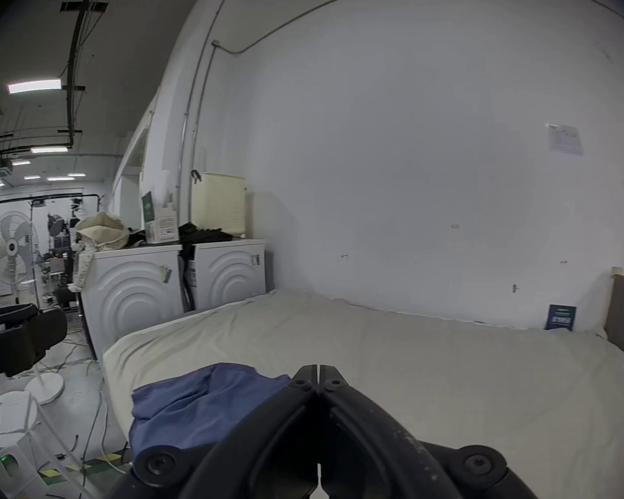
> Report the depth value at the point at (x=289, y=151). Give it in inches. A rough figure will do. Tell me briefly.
From the viewpoint of this photo, the point at (x=289, y=151) is 64 inches away.
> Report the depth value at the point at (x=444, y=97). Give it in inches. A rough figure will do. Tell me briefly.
From the viewpoint of this photo, the point at (x=444, y=97) is 38 inches away.
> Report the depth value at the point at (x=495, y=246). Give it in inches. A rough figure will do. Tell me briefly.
From the viewpoint of this photo, the point at (x=495, y=246) is 34 inches away.
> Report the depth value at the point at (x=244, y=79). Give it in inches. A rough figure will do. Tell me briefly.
From the viewpoint of this photo, the point at (x=244, y=79) is 78 inches away.
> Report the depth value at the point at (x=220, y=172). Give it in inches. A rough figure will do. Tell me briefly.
From the viewpoint of this photo, the point at (x=220, y=172) is 86 inches away.
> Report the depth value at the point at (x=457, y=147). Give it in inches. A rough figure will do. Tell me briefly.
From the viewpoint of this photo, the point at (x=457, y=147) is 38 inches away.
